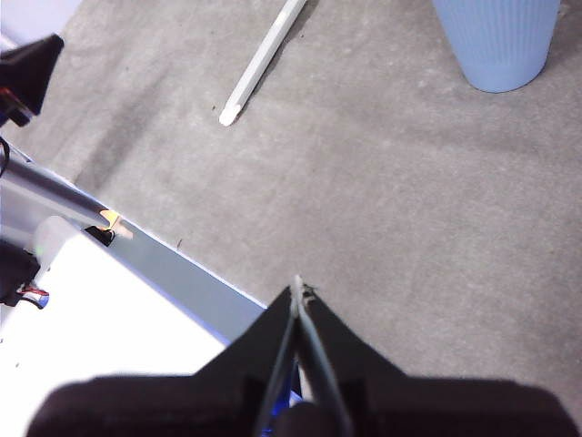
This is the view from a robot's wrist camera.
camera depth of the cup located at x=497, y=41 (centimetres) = 24.8
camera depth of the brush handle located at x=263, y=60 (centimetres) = 43.8
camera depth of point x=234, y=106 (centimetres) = 43.2
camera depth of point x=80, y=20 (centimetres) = 72.1
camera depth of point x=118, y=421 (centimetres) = 5.3
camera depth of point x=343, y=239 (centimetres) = 31.9
